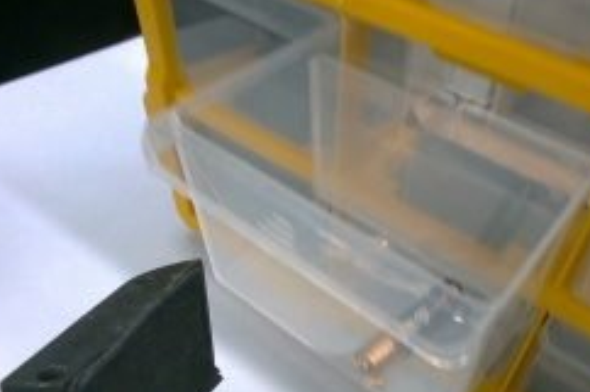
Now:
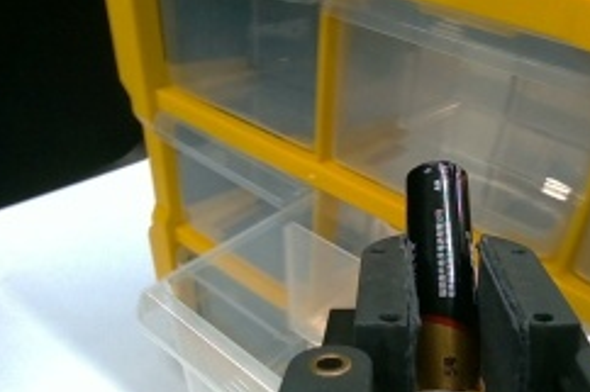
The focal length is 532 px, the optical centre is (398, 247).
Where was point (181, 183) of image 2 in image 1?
[176, 38]
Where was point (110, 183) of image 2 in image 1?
[94, 66]
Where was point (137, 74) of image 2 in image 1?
out of view
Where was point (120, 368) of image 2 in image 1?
[126, 256]
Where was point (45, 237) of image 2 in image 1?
[28, 123]
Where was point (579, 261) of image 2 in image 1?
out of view
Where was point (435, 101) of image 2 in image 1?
out of view
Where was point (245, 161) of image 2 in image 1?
out of view
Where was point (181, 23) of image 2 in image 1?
out of view
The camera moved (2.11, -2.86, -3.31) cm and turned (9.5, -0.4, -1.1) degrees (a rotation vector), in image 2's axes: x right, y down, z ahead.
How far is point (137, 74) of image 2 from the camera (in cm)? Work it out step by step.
In image 1: out of view, so can't triangulate
Depth by eye ≈ 29.3 cm
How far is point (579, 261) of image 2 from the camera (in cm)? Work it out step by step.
In image 1: out of view, so can't triangulate
Depth by eye ≈ 19.9 cm
